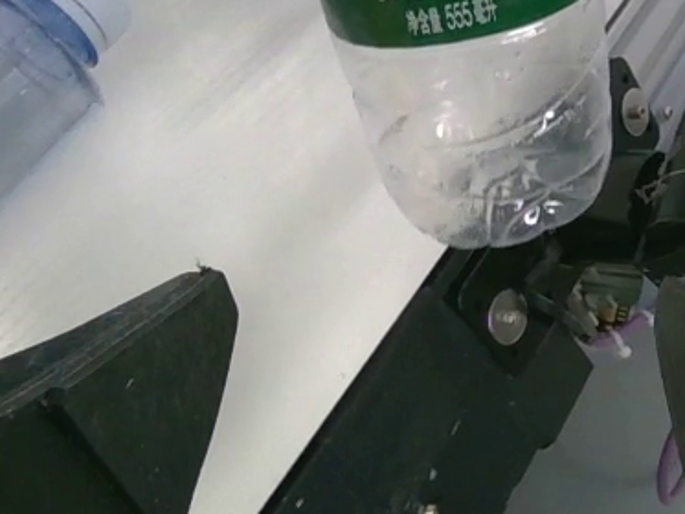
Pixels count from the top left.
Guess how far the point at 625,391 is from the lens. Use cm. 50.4 cm
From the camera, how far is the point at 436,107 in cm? 18.1 cm
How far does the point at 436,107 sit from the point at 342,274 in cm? 18.9 cm
